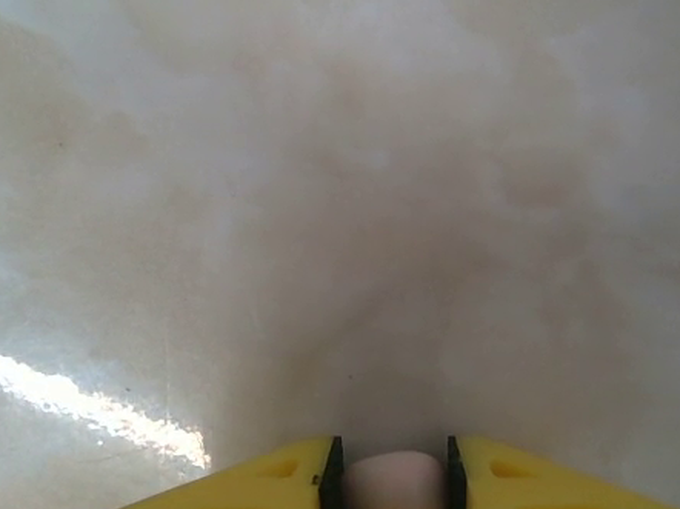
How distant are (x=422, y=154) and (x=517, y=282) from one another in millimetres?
24

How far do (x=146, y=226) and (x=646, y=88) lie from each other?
0.075 metres

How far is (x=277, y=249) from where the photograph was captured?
90 mm

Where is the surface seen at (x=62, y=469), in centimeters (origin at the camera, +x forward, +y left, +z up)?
(9.7, 4.2, -3.3)

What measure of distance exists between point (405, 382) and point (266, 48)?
53 millimetres

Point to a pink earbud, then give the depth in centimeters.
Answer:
(393, 488), 9.0 centimeters

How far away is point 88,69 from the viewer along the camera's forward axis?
0.288ft

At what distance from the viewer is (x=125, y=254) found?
0.300 ft

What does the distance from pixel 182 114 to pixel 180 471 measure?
0.177 ft

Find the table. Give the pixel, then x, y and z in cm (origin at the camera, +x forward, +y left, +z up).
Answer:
(362, 96), at (8.6, -0.3, 2.3)

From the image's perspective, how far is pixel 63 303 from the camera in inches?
3.67

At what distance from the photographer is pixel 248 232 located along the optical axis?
9.0 centimetres

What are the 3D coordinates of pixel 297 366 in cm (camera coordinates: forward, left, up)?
(9.2, 0.6, -1.7)

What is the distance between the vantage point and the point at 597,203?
8.6 cm

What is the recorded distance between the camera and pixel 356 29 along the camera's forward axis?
8.5 cm

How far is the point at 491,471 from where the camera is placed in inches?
3.07
